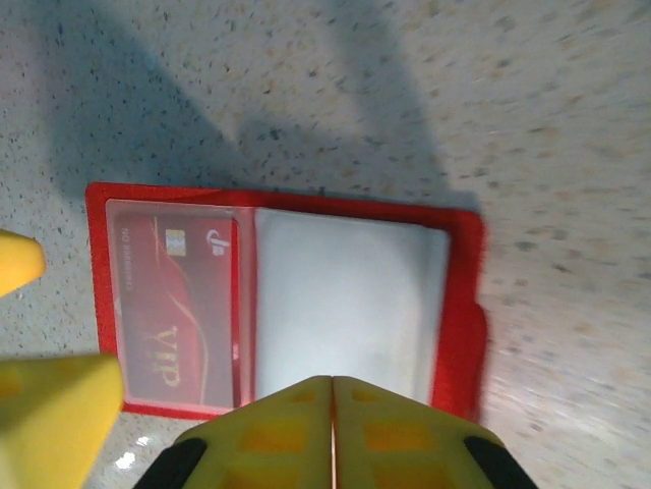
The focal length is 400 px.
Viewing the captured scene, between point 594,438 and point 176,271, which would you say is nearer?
point 594,438

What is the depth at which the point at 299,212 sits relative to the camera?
5.95 inches

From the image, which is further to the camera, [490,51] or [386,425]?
[490,51]

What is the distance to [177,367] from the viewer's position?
0.581ft

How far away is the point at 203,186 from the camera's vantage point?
17.4 cm

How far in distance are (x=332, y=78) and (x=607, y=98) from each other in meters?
0.084

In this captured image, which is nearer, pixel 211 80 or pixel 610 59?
pixel 610 59

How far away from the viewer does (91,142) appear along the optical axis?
20.1 centimetres

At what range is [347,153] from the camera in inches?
5.61

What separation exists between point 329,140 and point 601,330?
0.107 metres

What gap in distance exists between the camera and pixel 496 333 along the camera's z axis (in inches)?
5.17

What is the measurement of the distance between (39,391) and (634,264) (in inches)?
5.82

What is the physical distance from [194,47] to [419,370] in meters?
0.155

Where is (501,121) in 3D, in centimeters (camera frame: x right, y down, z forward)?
(5.3, -3.8, 11.9)

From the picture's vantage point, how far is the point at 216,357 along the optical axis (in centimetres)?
17.4

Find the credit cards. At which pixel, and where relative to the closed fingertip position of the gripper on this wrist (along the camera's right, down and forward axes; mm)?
(181, 316), offset (-64, -6, 77)

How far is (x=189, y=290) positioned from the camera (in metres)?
0.167

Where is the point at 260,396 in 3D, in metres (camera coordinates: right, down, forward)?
(-0.028, 0.064, 0.171)
